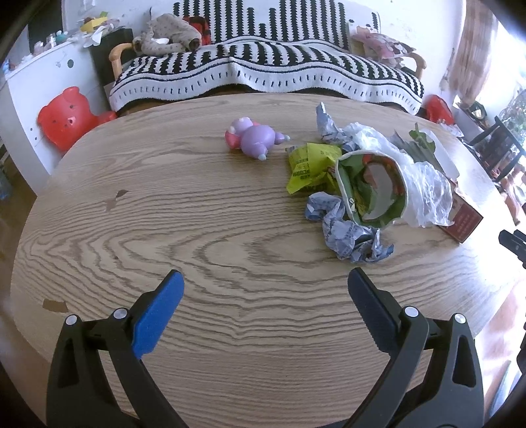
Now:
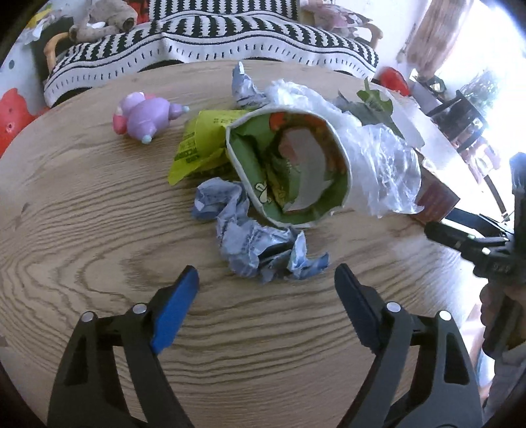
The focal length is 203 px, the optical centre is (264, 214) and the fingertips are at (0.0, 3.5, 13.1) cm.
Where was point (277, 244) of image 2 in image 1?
[365, 235]
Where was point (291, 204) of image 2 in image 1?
[368, 214]
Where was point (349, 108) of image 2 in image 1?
[404, 146]
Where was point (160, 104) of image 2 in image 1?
[268, 131]
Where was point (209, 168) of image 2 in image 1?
[314, 185]
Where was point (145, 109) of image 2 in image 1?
[256, 133]
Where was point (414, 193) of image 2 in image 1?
[447, 212]
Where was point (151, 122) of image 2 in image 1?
[263, 145]
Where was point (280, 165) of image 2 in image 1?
[365, 187]
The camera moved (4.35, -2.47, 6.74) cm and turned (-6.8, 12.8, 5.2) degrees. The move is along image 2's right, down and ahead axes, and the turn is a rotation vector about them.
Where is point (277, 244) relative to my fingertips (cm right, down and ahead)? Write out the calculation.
Same point in image 1: (365, 235)
Lens distortion: small
With the camera's turn undone = (365, 235) rotated by (6.8, -12.8, -5.2) degrees = (313, 204)
Shift in y = 204 − 244 = -40 px
Pixels from centre = 204 − 214 = -10 px
Depth = (focal length × move down − pixels from centre × move ahead) ÷ shift = (203 × (-2.47) − (-10) × 6.74) ÷ (-40) = (-501.41 − (-67.4)) ÷ (-40) = -434.01 ÷ (-40) = 10.9 cm
Right of the camera = (x − centre x) × depth ÷ focal length = (277 − 264) × 10.9 ÷ 203 = 0.7 cm
Down from the camera = (y − centre y) × depth ÷ focal length = (244 − 214) × 10.9 ÷ 203 = 1.6 cm
Offset = (right, down, depth) − fingertips = (0.7, 1.6, 10.9) − (0.0, 3.5, 13.1) = (0.7, -1.9, -2.2) cm
Between the fingers? no
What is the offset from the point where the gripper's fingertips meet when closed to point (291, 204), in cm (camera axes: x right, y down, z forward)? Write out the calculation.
Same point in image 1: (368, 214)
Lens distortion: too large to triangulate
Depth ≈ 13.8 cm
Right of the camera = (x − centre x) × depth ÷ focal length = (291 − 264) × 13.8 ÷ 203 = 1.8 cm
Down from the camera = (y − centre y) × depth ÷ focal length = (204 − 214) × 13.8 ÷ 203 = -0.7 cm
Offset = (right, down, depth) − fingertips = (1.8, -0.7, 13.8) − (0.0, 3.5, 13.1) = (1.8, -4.2, 0.7) cm
Between the fingers? no
